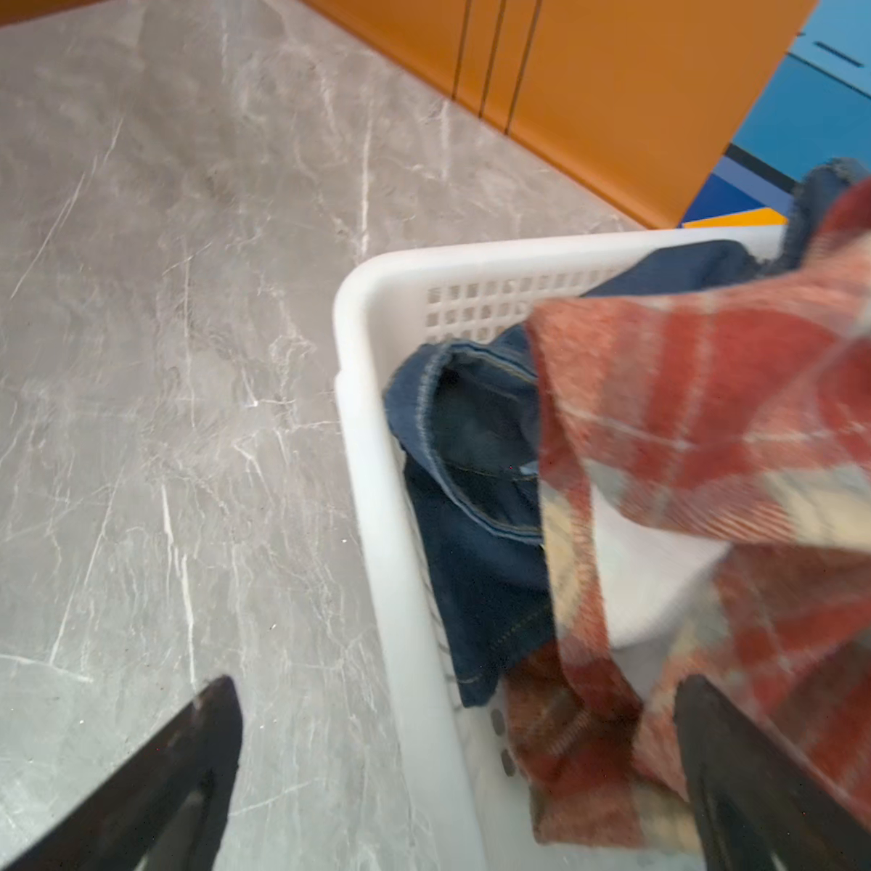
- If the image were flipped so that up becomes down, which side of the red-and-cream plaid skirt at (795, 422) would the dark blue denim skirt at (487, 528) be on, right or left?
= left
- If the two vertical halves of the frame changed places, would the red-and-cream plaid skirt at (795, 422) be found to the left of the centre line?
= yes
